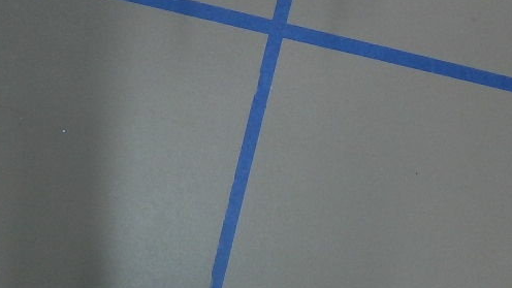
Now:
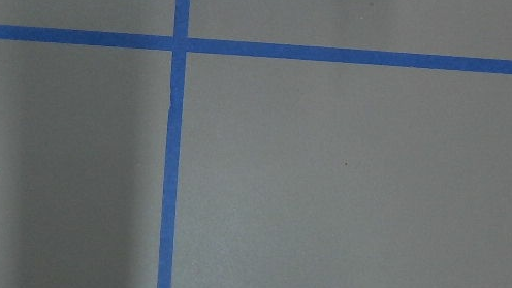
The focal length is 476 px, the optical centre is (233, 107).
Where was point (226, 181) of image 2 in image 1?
[299, 174]
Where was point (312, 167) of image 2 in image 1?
[384, 172]
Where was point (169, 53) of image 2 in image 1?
[266, 36]
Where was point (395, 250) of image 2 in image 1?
[445, 260]
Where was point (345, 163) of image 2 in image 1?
[416, 172]
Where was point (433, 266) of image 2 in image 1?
[475, 279]
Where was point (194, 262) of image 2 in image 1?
[253, 249]
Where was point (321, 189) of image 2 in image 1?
[388, 194]
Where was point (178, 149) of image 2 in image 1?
[256, 135]
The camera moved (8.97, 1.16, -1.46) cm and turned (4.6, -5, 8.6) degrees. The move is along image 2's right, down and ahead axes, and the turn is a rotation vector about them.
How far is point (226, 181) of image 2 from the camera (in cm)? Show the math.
Match in image 1: (299, 174)
Lens distortion: small
Without the rotation = (299, 174) rotated by (-4.6, 5, -8.6) degrees = (356, 201)
Disparity in x = 356 - 226 = 130 px
Pixels from centre = 356 - 233 = 123 px
Depth = (focal length · move right - pixels from centre · move ahead) / disparity = (476 · 8.97 - 123 · (-1.46)) / 130 = (4269.72 - (-179.58)) / 130 = 4449.3 / 130 = 34.2 cm
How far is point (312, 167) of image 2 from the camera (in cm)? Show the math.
Match in image 1: (384, 172)
Lens distortion: small
Without the rotation = (384, 172) rotated by (-4.6, 5, -8.6) degrees = (445, 186)
Disparity in x = 445 - 312 = 133 px
Pixels from centre = 445 - 233 = 212 px
Depth = (focal length · move right - pixels from centre · move ahead) / disparity = (476 · 8.97 - 212 · (-1.46)) / 133 = (4269.72 - (-309.52)) / 133 = 4579.24 / 133 = 34.4 cm
